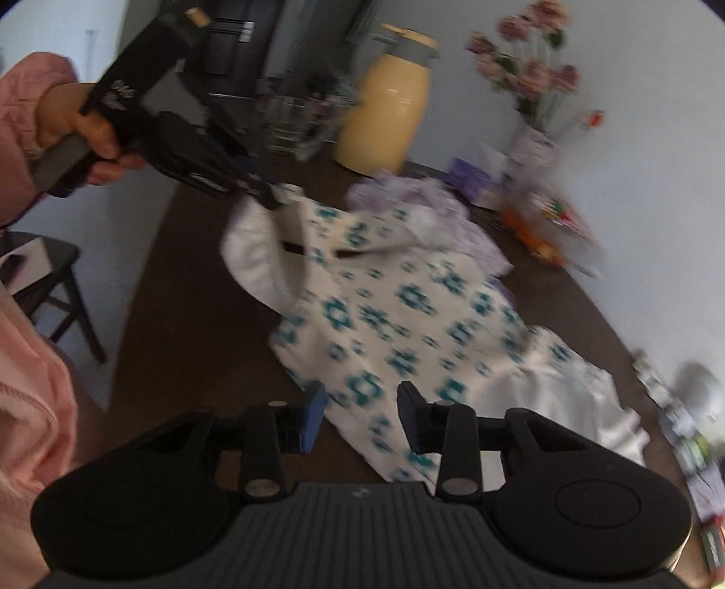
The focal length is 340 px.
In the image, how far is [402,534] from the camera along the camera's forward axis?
43 millimetres

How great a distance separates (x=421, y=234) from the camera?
1.241ft

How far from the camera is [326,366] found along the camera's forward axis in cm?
25.1

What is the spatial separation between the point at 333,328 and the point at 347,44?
2.927 m

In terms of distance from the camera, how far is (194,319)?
0.860ft

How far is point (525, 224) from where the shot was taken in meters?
0.635

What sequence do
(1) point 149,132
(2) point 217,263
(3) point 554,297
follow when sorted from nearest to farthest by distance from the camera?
(1) point 149,132
(2) point 217,263
(3) point 554,297

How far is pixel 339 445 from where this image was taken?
23.0 centimetres

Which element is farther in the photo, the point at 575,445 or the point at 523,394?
the point at 523,394

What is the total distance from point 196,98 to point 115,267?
131.2 centimetres

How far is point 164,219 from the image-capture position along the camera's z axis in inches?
13.33

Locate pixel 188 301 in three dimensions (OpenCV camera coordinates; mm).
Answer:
(-158, -7, 272)

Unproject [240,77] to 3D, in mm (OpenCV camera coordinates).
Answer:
(-1535, -2837, 3214)

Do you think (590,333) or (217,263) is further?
(590,333)

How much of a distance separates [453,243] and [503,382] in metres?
0.173

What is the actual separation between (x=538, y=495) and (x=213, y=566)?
0.179 ft

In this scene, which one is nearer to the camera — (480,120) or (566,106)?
(566,106)

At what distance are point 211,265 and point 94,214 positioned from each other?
1623 mm

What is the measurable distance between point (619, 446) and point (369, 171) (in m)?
0.623

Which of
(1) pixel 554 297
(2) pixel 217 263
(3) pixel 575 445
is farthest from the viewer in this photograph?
(1) pixel 554 297

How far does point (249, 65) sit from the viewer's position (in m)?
3.130

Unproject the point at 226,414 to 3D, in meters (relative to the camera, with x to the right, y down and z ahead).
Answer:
(-0.098, 0.074, 0.215)

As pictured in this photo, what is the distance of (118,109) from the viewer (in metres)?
0.137
